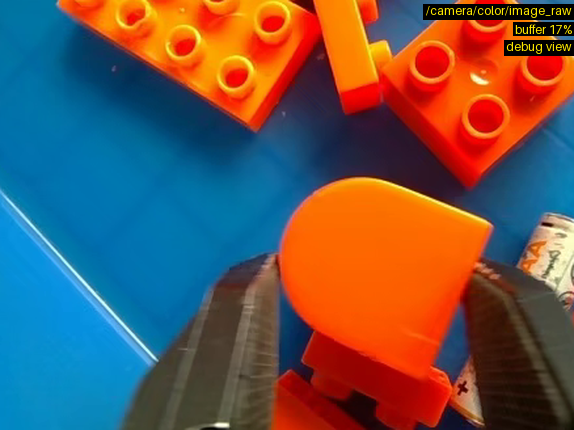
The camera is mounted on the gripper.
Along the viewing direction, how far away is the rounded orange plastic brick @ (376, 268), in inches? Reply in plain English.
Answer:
Roughly 3.6 inches.
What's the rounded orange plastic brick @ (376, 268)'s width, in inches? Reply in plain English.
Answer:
Approximately 1.3 inches.
